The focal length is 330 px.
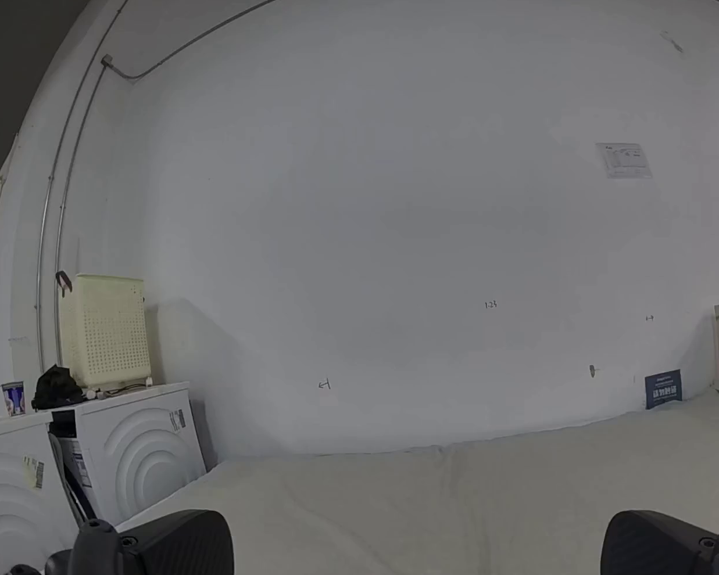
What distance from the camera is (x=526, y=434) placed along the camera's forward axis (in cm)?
91.4

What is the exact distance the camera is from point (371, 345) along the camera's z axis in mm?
1175

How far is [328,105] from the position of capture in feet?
4.520

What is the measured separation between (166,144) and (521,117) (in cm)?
184.4

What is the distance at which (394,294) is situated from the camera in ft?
3.859

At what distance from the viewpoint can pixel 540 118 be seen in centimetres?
111.0

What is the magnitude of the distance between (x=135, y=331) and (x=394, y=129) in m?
1.400

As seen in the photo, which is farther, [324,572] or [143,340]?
[143,340]

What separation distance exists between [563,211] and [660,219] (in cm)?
43.1

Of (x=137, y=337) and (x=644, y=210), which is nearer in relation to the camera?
(x=644, y=210)

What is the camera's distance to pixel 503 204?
1.109m

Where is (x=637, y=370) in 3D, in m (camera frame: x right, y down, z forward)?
(0.997, 0.260, 0.875)

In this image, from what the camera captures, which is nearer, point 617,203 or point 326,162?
point 617,203

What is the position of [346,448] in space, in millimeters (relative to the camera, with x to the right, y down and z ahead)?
(-62, 599, 1147)

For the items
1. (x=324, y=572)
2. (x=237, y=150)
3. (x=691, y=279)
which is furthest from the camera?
(x=237, y=150)

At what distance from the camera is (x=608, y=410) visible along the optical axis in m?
0.887

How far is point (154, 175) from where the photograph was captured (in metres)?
1.675

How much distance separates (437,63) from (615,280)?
1.179m

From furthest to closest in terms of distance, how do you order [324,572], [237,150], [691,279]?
1. [237,150]
2. [691,279]
3. [324,572]

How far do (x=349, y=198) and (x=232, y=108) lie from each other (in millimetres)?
929

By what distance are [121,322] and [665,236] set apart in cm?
226.1

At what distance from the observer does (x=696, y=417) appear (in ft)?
1.877

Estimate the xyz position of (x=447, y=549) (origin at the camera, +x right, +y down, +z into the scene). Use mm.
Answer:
(136, 436, 418)
